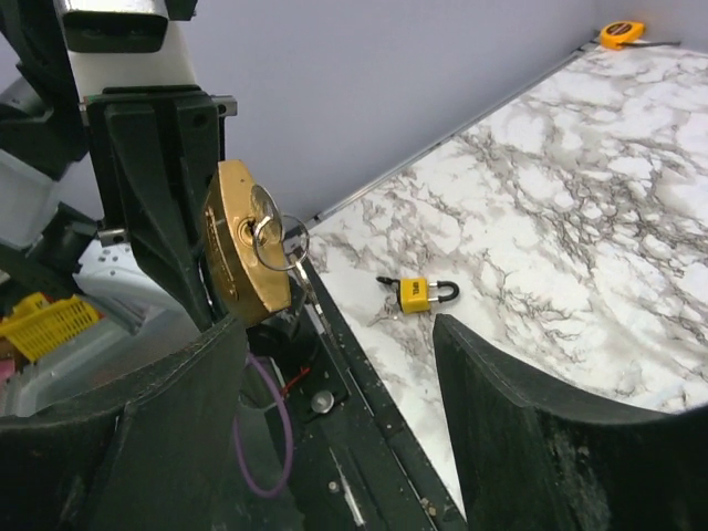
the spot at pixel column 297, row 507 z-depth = 0.481 m.
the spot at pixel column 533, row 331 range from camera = 0.509 m.
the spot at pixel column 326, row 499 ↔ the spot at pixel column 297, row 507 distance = 0.036 m.
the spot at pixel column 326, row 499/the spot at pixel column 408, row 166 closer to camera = The spot at pixel column 326, row 499.
